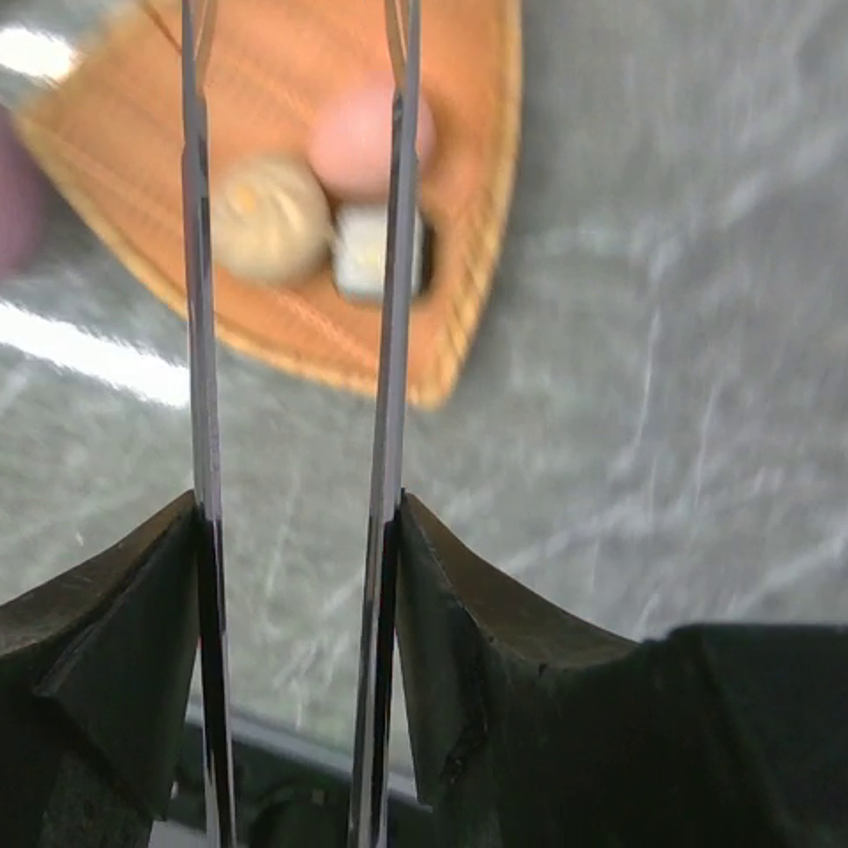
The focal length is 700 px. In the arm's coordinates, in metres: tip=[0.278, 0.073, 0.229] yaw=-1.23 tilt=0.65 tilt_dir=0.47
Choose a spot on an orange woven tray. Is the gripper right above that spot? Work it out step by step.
Orange woven tray: pixel (103, 133)
Going straight down, the gripper lands at: (354, 369)
Error right in the image ~ -0.115 m
Error up in the image ~ 0.109 m
Image right, in the arm's axes = (cos(yaw), sin(yaw)) = (cos(-1.23), sin(-1.23)) = (0.334, -0.942)
Image up, in the arm's axes = (-sin(yaw), cos(yaw)) = (0.942, 0.334)
Move = error right * image right + error up * image up = -0.115 * (0.334, -0.942) + 0.109 * (0.942, 0.334) = (0.064, 0.145) m
Target = tip + move = (0.278, 0.073) + (0.064, 0.145) = (0.342, 0.218) m
Length of the move = sqrt(0.064**2 + 0.145**2) = 0.158 m
Lined up (within 0.02 m)? 0.158 >= 0.02, so no
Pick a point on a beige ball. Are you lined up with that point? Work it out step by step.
Beige ball: pixel (271, 228)
Going straight down, the gripper lands at: (354, 369)
Error right in the image ~ -0.035 m
Error up in the image ~ 0.065 m
Image right, in the arm's axes = (cos(yaw), sin(yaw)) = (cos(-1.23), sin(-1.23)) = (0.334, -0.942)
Image up, in the arm's axes = (-sin(yaw), cos(yaw)) = (0.942, 0.334)
Move = error right * image right + error up * image up = -0.035 * (0.334, -0.942) + 0.065 * (0.942, 0.334) = (0.050, 0.055) m
Target = tip + move = (0.278, 0.073) + (0.050, 0.055) = (0.328, 0.128) m
Length of the move = sqrt(0.050**2 + 0.055**2) = 0.074 m
Lined up (within 0.02 m)? 0.074 >= 0.02, so no
